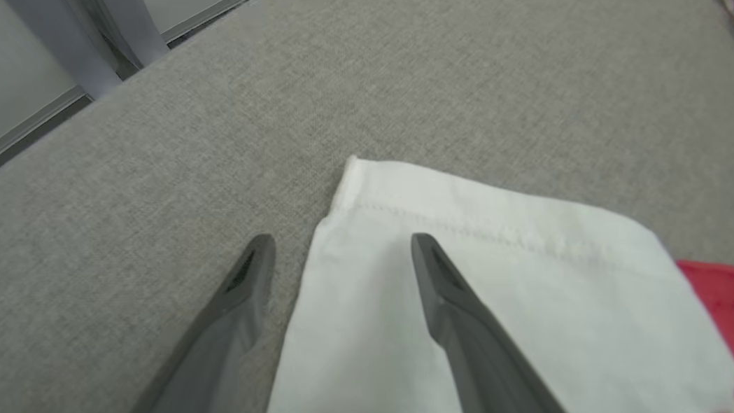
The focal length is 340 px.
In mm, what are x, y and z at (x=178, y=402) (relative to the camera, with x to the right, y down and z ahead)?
(-35, 36, 59)

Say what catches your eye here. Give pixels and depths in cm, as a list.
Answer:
- white sleeve (498, 288): 12.1 cm

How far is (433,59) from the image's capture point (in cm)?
15.0

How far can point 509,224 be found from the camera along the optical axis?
0.130 metres

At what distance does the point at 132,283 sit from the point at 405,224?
87 millimetres

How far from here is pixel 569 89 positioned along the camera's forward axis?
16.3 cm

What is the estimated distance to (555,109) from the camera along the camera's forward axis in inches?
6.16

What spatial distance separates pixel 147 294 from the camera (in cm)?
9.7

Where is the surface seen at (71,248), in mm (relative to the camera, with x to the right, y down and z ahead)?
(-90, 13, 97)

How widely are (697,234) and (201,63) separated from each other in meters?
0.226

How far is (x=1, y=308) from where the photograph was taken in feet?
0.288

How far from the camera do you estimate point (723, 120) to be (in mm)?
189

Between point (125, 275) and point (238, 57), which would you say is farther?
point (238, 57)

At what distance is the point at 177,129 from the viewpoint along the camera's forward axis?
117 millimetres

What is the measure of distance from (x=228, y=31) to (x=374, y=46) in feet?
0.197

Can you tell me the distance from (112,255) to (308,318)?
0.063 m

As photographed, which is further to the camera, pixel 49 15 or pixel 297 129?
pixel 49 15

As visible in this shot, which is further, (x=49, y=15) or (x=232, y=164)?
(x=49, y=15)
